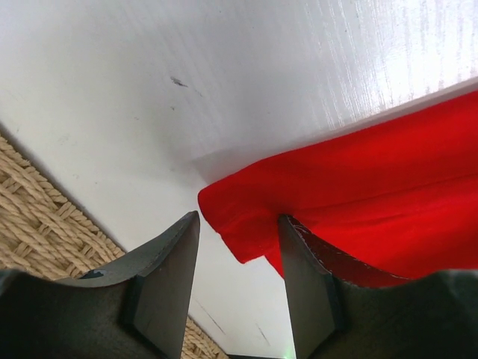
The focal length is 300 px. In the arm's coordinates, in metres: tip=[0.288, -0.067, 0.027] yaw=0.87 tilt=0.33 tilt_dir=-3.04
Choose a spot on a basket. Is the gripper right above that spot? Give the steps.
Basket: pixel (37, 209)
Spot straight below the gripper: (237, 208)
Offset right in the image ≈ -0.122 m
Offset up in the image ≈ -0.015 m
Image right, in the arm's axes = (cos(yaw), sin(yaw)) = (cos(0.87), sin(0.87)) = (0.645, 0.764)
Image up, in the arm's axes = (-sin(yaw), cos(yaw)) = (-0.764, 0.645)
Move = offset right × image right + offset up × image up = -0.122 × (0.645, 0.764) + (-0.015) × (-0.764, 0.645) = (-0.067, -0.103) m
Target = tip + move = (0.288, -0.067) + (-0.067, -0.103) = (0.221, -0.170) m
Distance to move = √((-0.067)² + (-0.103)²) = 0.123 m
Lined up (within 0.02 m)? 0.123 ≥ 0.02, so no
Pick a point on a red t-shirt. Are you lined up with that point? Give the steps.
Red t-shirt: pixel (374, 187)
Spot straight below the gripper: (237, 208)
Offset right in the image ≈ 0.064 m
Offset up in the image ≈ 0.022 m
Image right, in the arm's axes = (cos(yaw), sin(yaw)) = (cos(0.87), sin(0.87)) = (0.645, 0.764)
Image up, in the arm's axes = (-sin(yaw), cos(yaw)) = (-0.764, 0.645)
Move = offset right × image right + offset up × image up = 0.064 × (0.645, 0.764) + 0.022 × (-0.764, 0.645) = (0.024, 0.063) m
Target = tip + move = (0.288, -0.067) + (0.024, 0.063) = (0.312, -0.004) m
Distance to move = √(0.024² + 0.063²) = 0.067 m
Lined up (within 0.02 m)? 0.067 ≥ 0.02, so no
